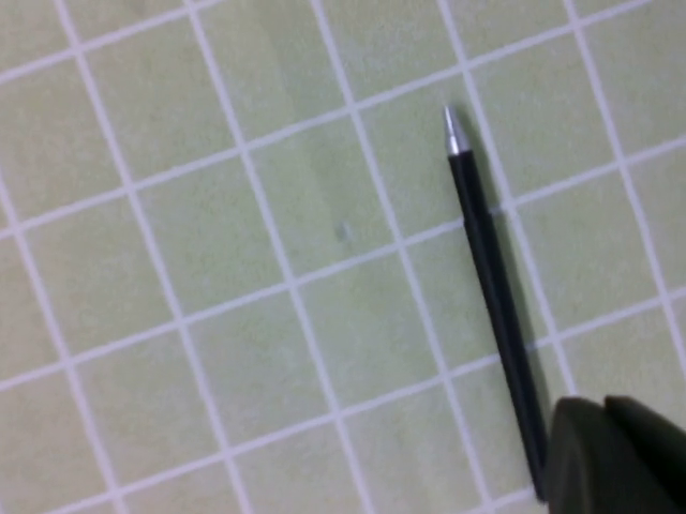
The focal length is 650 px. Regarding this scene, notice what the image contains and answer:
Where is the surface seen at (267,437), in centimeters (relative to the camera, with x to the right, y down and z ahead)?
(-2.5, 5.7, 22.2)

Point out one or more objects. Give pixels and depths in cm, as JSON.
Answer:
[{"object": "pen", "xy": [492, 283], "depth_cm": 22.2}]

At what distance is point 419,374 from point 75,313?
116 millimetres

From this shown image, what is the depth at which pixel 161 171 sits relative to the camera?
0.21m

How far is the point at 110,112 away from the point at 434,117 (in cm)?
10.3

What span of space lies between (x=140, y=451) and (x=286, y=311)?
0.225 feet

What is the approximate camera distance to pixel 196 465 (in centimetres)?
22.3

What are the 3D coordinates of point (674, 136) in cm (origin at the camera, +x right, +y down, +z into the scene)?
(10.9, -4.4, 21.5)

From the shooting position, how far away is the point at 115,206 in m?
0.21

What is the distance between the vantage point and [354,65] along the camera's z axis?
209 mm

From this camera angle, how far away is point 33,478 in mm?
221

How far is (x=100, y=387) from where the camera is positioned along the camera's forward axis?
8.56 inches

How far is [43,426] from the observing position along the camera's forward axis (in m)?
0.22

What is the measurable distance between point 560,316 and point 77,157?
16.7cm

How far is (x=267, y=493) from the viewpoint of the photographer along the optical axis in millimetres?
225
